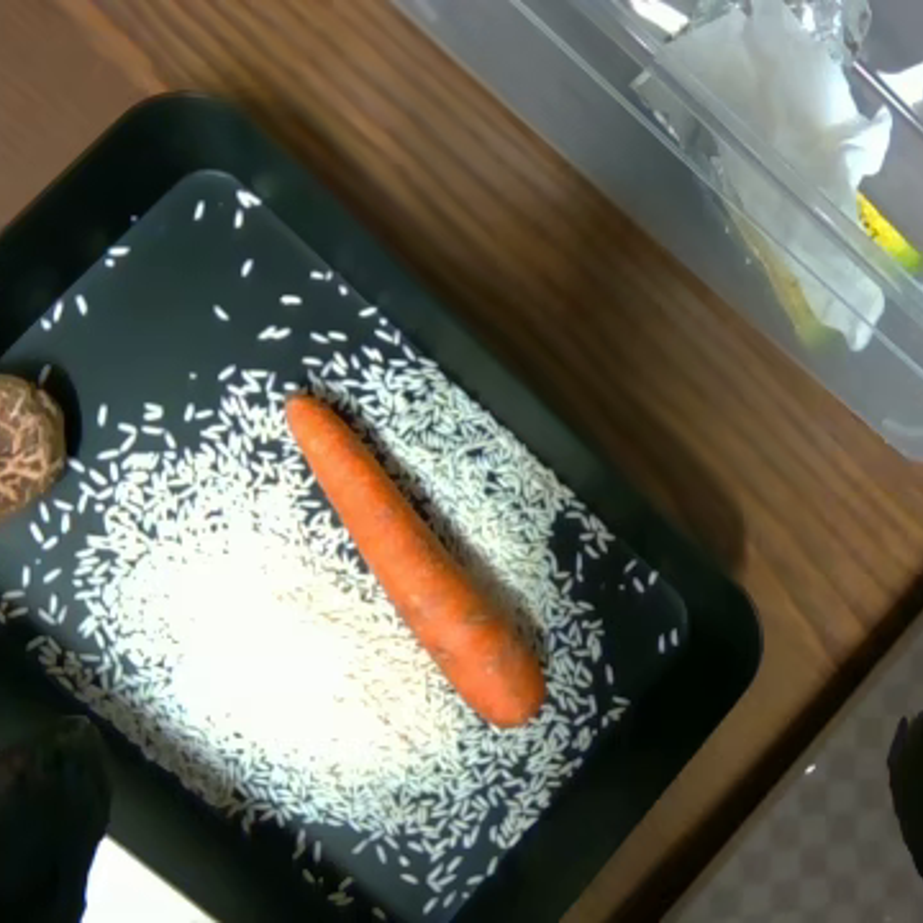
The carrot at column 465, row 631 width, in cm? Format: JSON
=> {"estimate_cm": 2.3}
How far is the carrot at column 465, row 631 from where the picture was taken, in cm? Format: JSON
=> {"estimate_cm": 27.7}
